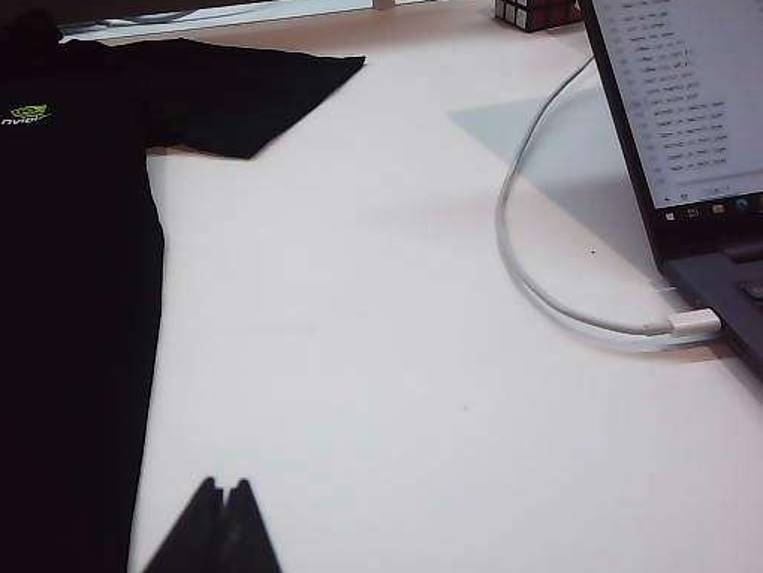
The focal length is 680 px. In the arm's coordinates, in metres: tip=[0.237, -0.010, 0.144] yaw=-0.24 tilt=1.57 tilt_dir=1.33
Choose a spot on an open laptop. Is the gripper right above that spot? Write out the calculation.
Open laptop: at (688, 53)
Going straight down, the gripper lands: below the image
Error right in the image ~ 0.176 m
Error up in the image ~ 0.239 m
Image right, in the arm's axes = (cos(yaw), sin(yaw)) = (cos(-0.24), sin(-0.24)) = (0.971, -0.238)
Image up, in the arm's axes = (-sin(yaw), cos(yaw)) = (0.238, 0.971)
Move = error right * image right + error up * image up = 0.176 * (0.971, -0.238) + 0.239 * (0.238, 0.971) = (0.228, 0.190) m
Target = tip + move = (0.237, -0.010) + (0.228, 0.190) = (0.465, 0.180) m
Distance to move = sqrt(0.228**2 + 0.190**2) = 0.297 m
Lined up (within 0.02 m)? 0.297 >= 0.02, so no
